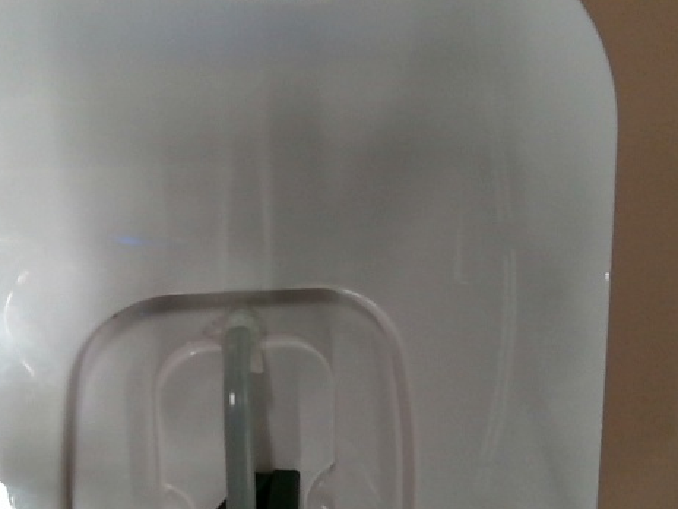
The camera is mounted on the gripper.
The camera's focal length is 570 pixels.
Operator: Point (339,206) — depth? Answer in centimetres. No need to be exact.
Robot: The depth is 20 centimetres.
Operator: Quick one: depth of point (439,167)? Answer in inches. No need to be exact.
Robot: It's about 8 inches away.
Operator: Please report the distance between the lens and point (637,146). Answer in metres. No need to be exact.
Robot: Around 0.37 metres.
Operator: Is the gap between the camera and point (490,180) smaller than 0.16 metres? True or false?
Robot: False.
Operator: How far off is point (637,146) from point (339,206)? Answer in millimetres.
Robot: Close to 256 millimetres.
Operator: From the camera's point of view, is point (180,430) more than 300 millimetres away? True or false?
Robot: False.
